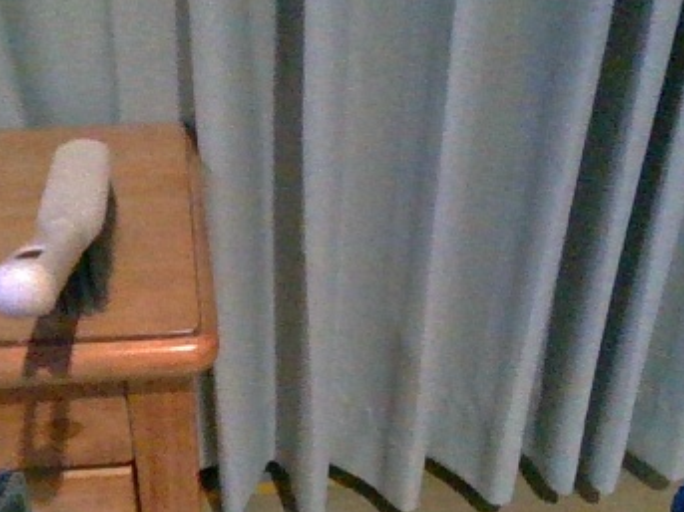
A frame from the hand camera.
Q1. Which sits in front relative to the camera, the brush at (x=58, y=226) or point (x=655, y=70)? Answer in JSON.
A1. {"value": "brush at (x=58, y=226)"}

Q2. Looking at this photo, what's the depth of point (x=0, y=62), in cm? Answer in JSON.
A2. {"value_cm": 71.3}

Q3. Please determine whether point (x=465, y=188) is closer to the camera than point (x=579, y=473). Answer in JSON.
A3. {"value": true}

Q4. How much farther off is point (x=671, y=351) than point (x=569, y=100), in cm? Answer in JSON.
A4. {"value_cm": 22.6}

